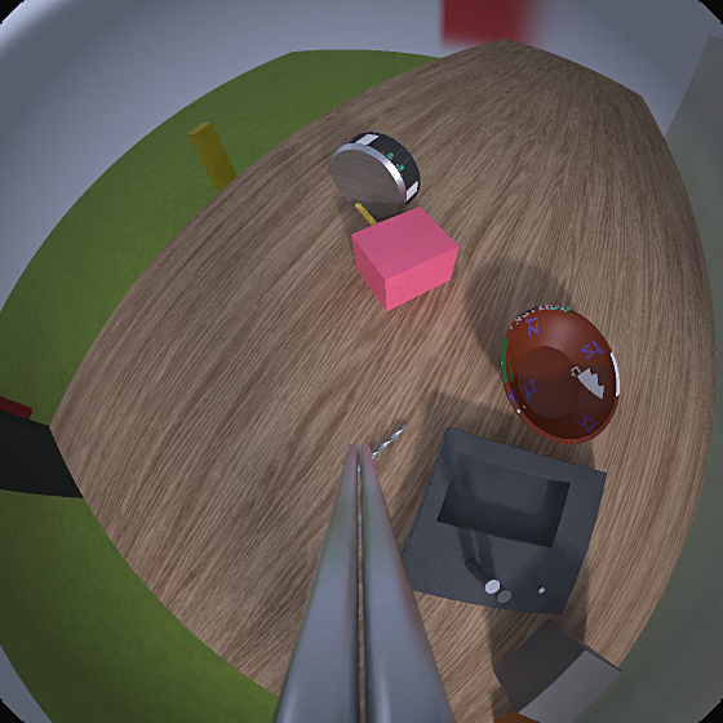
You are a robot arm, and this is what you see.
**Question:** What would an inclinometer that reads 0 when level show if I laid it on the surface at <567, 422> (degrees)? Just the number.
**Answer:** 45

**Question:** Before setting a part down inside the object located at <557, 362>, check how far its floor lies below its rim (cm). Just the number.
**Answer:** 3

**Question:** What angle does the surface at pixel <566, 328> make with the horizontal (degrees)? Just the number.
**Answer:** 52

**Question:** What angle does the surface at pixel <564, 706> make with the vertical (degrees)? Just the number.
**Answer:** 90

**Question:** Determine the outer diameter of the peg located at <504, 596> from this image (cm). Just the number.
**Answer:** 1

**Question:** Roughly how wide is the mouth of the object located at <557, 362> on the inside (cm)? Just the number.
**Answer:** 10

